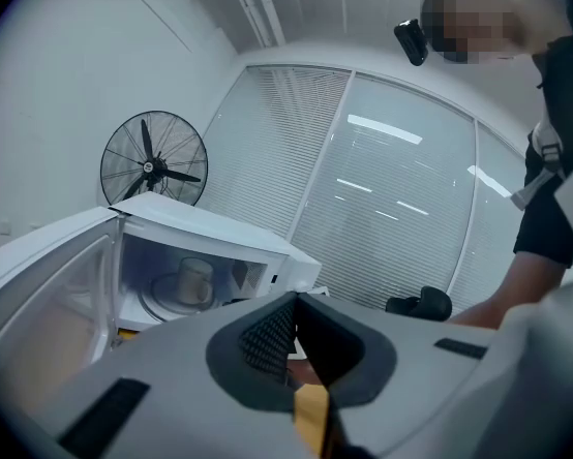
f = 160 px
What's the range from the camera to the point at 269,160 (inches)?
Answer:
Somewhere near 40.1 in.
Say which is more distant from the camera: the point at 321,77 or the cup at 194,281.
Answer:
Farther: the point at 321,77
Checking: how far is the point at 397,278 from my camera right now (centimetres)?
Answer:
That's 77.3 cm.
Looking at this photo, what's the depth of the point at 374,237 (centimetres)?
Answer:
81.9 cm from the camera.
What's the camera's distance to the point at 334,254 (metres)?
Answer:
About 0.877 m from the camera.
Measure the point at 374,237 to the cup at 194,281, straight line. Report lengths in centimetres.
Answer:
About 87.3 cm.
